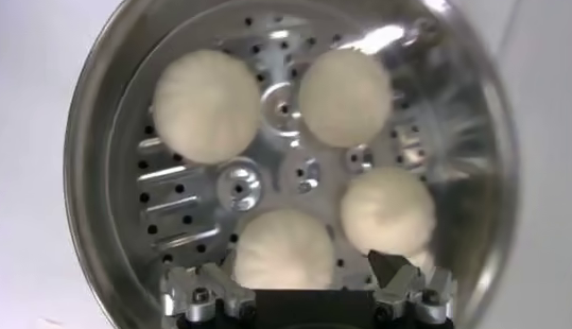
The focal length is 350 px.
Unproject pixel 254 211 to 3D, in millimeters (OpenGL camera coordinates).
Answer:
(-25, -36, -267)

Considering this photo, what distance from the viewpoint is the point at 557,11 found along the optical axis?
499mm

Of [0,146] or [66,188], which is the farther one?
[0,146]

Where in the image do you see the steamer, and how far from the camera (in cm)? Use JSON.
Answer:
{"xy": [104, 243], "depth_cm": 19.8}

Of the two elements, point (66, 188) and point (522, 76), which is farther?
point (522, 76)

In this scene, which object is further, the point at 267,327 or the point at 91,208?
the point at 91,208

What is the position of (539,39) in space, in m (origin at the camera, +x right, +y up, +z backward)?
(0.369, 0.181, -0.506)

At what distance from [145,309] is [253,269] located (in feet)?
0.23

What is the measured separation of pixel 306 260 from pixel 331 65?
14.5 centimetres

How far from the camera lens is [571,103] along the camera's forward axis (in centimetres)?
41.5

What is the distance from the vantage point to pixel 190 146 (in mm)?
226

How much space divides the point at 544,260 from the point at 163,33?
1.637ft

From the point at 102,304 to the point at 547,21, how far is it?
25.36 inches

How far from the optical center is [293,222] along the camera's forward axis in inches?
9.43

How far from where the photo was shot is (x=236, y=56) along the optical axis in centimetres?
27.6

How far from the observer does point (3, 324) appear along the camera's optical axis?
0.33 meters

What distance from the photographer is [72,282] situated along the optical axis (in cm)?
35.1

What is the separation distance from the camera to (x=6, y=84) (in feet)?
1.15
